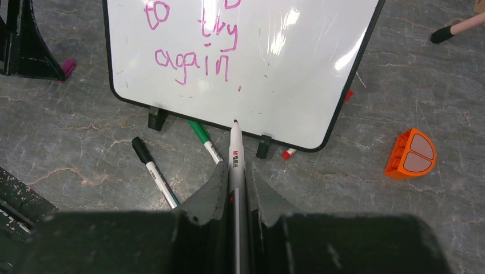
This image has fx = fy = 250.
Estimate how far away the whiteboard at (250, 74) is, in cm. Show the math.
True span ≈ 30.1 cm
Edges: (110, 74), (353, 74)
Span in pixels = 353 - 110 = 243 px
Depth = focal length × true span / span in pixels = 250 × 30.1 / 243 = 31.0 cm
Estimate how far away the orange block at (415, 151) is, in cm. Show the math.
True span ≈ 6.3 cm
Edges: (405, 179), (423, 134)
Span in pixels = √((423 - 405)² + (179 - 134)²) = 48 px
Depth = focal length × true span / span in pixels = 250 × 6.3 / 48 = 32.8 cm
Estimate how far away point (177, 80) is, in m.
0.31
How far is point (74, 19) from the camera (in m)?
0.42
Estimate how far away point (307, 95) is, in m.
0.28
